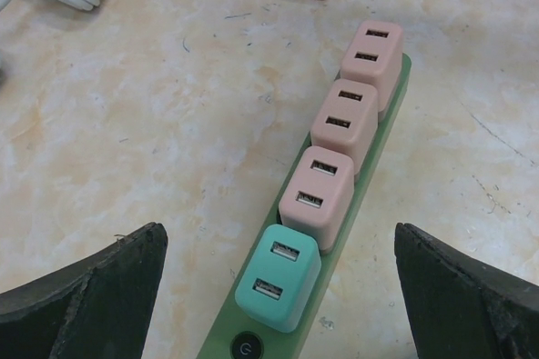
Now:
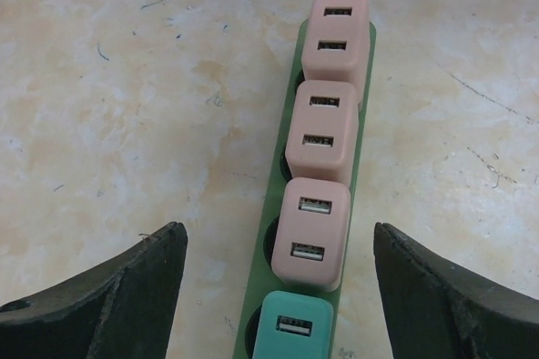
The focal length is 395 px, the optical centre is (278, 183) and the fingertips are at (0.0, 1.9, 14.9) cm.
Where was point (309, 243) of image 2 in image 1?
[312, 194]
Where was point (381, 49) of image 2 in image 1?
[414, 83]
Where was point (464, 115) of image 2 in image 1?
[475, 149]
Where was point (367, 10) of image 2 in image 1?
[401, 37]
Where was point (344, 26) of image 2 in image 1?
[379, 44]
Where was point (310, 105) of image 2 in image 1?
[338, 97]
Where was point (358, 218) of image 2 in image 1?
[364, 214]
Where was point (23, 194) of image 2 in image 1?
[94, 140]
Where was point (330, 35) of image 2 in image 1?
[367, 49]
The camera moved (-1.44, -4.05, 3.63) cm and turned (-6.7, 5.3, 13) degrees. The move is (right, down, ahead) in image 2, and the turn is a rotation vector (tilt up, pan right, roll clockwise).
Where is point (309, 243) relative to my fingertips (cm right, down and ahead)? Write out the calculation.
Same point in image 1: (312, 194)
Lens distortion: small
With the camera's turn undone = (312, 194) rotated by (6.7, -5.3, -13) degrees = (272, 144)
Disparity in y = 144 - 243 = -99 px
Pixels from centre = 144 - 183 = -39 px
Depth = (focal length * move down - pixels from centre * move ahead) / disparity = (395 * (-4.05) - (-39) * 3.63) / (-99) = (-1599.75 - (-141.57)) / (-99) = -1458.18 / (-99) = 14.7 cm
Right of the camera = (x - centre x) * depth / focal length = (309 - 278) * 14.7 / 395 = 1.2 cm
Down from the camera = (y - centre y) * depth / focal length = (243 - 183) * 14.7 / 395 = 2.2 cm
Offset = (right, down, depth) - fingertips = (1.2, 2.2, 14.7) - (0.0, 1.9, 14.9) = (1.2, 0.3, -0.2) cm
Between the fingers? yes
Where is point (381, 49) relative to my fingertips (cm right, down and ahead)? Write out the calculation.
Same point in image 1: (414, 83)
Lens distortion: small
With the camera's turn undone = (414, 83) rotated by (6.7, -5.3, -13) degrees = (348, 11)
Disparity in y = 11 - 49 = -38 px
Pixels from centre = 11 - 183 = -172 px
Depth = (focal length * move down - pixels from centre * move ahead) / disparity = (395 * (-4.05) - (-172) * 3.63) / (-38) = (-1599.75 - (-624.36)) / (-38) = -975.39 / (-38) = 25.7 cm
Right of the camera = (x - centre x) * depth / focal length = (381 - 278) * 25.7 / 395 = 6.7 cm
Down from the camera = (y - centre y) * depth / focal length = (49 - 183) * 25.7 / 395 = -8.7 cm
Offset = (right, down, depth) - fingertips = (6.7, -8.7, 25.7) - (0.0, 1.9, 14.9) = (6.7, -10.6, 10.8) cm
Between the fingers? no
